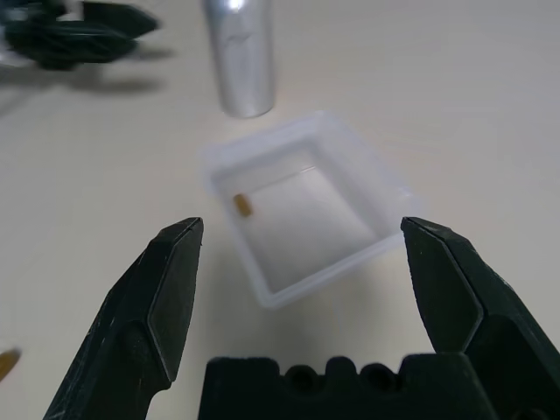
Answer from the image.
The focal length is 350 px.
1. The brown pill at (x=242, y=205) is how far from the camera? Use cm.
25.3 cm
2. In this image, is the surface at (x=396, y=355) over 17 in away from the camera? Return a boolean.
false
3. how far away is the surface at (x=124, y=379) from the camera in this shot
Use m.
0.071 m
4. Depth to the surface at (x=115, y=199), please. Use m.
0.276 m
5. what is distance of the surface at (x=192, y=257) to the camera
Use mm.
110 mm
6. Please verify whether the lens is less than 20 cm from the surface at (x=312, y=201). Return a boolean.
false
